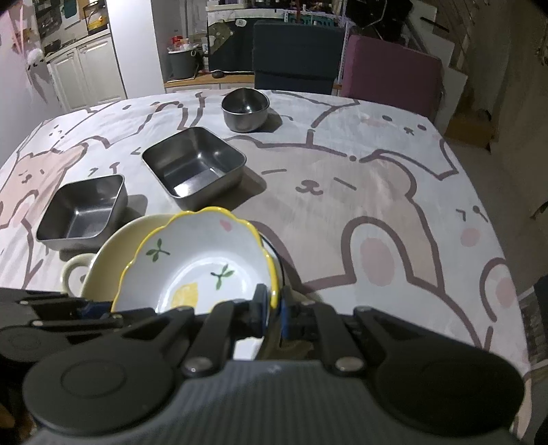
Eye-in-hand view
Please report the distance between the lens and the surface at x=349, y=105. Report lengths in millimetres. 498 millimetres, roughly.
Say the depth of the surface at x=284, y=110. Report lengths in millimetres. The depth is 468 millimetres.
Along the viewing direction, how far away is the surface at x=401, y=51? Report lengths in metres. Its depth is about 1.27 metres.
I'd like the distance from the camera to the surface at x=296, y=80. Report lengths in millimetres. It's about 1023 millimetres away.
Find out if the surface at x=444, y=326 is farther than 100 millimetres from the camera yes
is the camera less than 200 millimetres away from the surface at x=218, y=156 no
